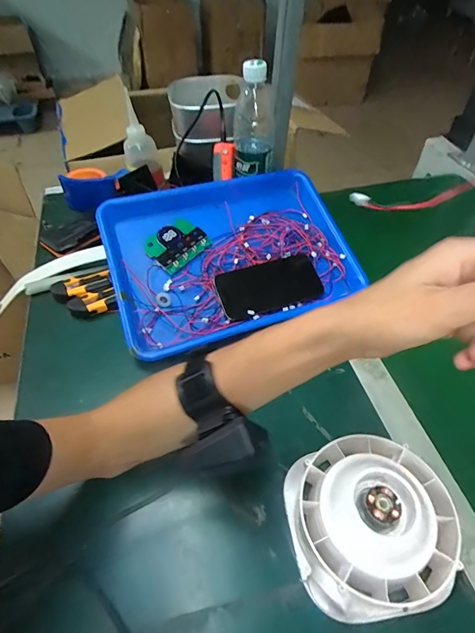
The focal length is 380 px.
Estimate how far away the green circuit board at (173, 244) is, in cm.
55.1
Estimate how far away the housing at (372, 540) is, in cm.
32.6
